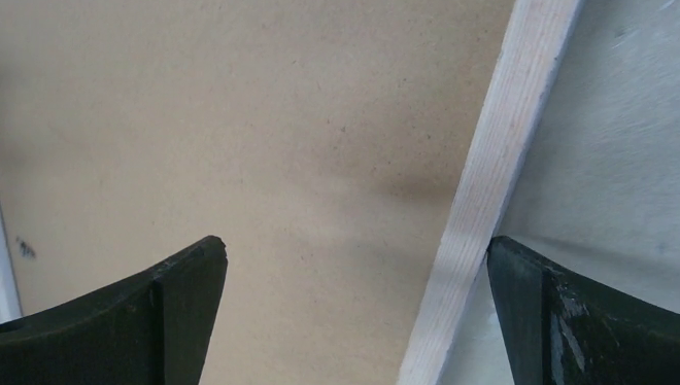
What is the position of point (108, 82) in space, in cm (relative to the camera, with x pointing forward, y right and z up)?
(23.4, -11.8, 5.6)

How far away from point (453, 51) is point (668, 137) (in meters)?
0.068

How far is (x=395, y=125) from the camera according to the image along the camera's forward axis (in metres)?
0.160

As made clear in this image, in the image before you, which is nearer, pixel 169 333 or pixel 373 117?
pixel 169 333

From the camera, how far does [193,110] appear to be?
0.688 feet

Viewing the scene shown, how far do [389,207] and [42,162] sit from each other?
0.771 ft

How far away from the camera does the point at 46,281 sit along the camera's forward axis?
0.329 meters

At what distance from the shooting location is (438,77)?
5.79 inches

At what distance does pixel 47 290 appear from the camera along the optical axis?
0.333 meters

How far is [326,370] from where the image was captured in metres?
0.217

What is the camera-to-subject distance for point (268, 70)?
181 millimetres

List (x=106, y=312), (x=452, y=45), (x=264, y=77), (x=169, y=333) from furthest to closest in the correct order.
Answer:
(x=264, y=77), (x=452, y=45), (x=169, y=333), (x=106, y=312)

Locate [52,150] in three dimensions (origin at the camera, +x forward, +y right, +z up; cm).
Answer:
(27.7, -17.4, 2.5)

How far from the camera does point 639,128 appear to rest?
5.01 inches

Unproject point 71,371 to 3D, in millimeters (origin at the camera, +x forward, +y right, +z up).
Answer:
(72, -42, -28)

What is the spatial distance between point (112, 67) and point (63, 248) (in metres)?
0.143

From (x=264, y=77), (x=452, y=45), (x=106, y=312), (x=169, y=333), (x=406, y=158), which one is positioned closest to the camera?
(x=106, y=312)

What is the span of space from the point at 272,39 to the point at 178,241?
12.6 cm

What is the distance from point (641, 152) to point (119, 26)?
224 millimetres

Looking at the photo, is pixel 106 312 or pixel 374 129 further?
pixel 374 129

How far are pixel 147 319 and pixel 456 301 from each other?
0.354 ft

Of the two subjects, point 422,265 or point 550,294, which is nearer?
point 550,294

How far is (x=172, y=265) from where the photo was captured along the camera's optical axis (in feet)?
0.375
